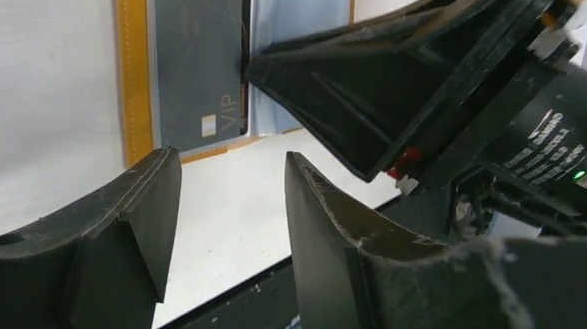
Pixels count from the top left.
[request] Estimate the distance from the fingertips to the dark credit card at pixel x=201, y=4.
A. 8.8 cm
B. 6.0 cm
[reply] A.
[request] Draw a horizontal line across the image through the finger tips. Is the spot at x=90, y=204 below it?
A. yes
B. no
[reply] A.
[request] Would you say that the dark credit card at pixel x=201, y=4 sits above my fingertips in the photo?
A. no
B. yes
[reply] B.
